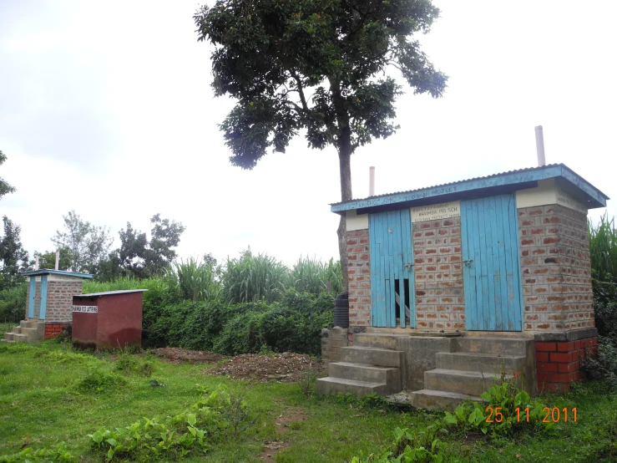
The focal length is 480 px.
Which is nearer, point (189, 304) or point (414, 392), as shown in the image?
point (414, 392)

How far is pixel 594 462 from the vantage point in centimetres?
363

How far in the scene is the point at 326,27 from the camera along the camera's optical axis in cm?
1117

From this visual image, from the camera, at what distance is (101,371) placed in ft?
26.0

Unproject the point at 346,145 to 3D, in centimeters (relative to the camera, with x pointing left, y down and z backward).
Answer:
(-96, -221, -1217)

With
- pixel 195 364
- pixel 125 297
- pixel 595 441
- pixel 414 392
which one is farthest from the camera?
pixel 125 297

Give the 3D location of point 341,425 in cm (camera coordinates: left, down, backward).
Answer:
(-38, 221, -543)

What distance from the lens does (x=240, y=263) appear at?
14820 mm

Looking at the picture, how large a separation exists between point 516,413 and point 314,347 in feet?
20.9

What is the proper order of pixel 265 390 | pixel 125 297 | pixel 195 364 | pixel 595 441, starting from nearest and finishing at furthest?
pixel 595 441, pixel 265 390, pixel 195 364, pixel 125 297

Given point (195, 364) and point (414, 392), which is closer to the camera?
point (414, 392)

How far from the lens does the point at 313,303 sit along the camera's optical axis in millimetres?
11117

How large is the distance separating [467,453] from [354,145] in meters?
9.51

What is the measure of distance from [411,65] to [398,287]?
283 inches

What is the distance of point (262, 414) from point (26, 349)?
998 centimetres

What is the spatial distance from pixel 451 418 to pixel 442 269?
9.20 ft

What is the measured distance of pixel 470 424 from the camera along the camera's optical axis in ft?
15.2

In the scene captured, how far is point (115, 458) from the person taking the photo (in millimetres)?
4457

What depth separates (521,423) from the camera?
4.54m

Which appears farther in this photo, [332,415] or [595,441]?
[332,415]

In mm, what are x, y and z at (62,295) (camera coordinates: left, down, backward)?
(8173, 2120, -15781)

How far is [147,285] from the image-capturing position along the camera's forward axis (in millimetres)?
17062

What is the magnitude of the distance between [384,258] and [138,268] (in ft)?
90.7
